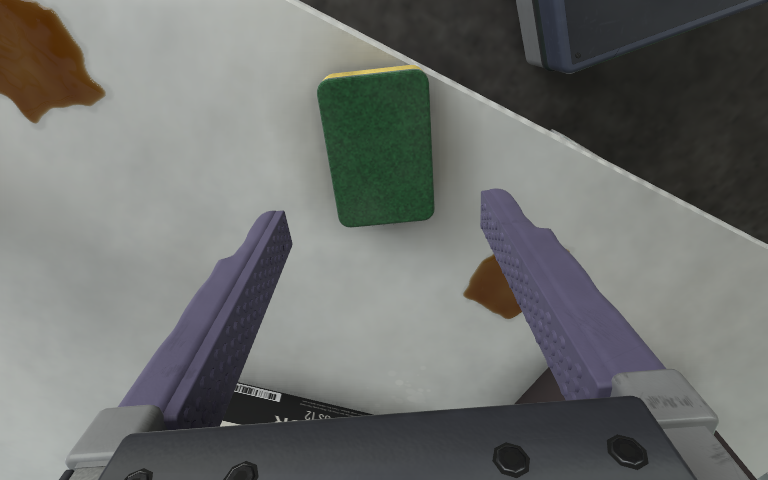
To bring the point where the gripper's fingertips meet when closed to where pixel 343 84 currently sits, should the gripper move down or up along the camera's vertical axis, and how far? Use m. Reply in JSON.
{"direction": "up", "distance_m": 0.079}

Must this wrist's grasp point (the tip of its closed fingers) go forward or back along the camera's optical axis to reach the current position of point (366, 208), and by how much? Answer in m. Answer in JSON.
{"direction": "forward", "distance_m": 0.094}

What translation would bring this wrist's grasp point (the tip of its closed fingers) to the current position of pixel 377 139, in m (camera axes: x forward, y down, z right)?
(0.072, -0.052, -0.004)

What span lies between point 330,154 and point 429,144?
0.06m

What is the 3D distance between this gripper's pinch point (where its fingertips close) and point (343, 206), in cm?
9.8

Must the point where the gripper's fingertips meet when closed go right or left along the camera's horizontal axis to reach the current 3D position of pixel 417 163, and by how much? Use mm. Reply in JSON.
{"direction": "right", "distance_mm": 21}

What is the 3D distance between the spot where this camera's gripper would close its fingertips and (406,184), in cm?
9.1

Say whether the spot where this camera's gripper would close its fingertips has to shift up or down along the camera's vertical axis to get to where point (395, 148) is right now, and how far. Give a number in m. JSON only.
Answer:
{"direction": "up", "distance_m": 0.047}

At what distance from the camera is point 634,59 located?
1.02 m

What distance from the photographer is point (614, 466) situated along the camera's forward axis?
0.167 feet

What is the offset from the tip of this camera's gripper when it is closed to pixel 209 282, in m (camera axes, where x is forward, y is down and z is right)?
(-0.048, 0.022, -0.053)

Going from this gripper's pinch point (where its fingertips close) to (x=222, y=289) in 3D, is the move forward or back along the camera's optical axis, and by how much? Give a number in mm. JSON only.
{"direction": "back", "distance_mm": 53}

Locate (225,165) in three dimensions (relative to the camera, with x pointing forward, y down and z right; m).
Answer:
(0.280, -0.053, -0.112)

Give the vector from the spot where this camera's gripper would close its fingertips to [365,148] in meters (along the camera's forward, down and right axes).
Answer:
(0.075, -0.047, -0.011)

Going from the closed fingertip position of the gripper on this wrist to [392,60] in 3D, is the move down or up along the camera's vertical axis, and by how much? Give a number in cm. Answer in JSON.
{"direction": "up", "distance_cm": 10.3}

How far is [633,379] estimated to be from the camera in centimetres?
7.2

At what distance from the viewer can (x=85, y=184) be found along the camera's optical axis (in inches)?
11.26

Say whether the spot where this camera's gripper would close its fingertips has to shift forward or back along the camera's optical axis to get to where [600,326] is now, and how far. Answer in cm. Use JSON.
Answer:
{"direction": "back", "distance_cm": 8.2}

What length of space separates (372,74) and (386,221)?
92 mm

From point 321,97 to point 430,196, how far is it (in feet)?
0.30
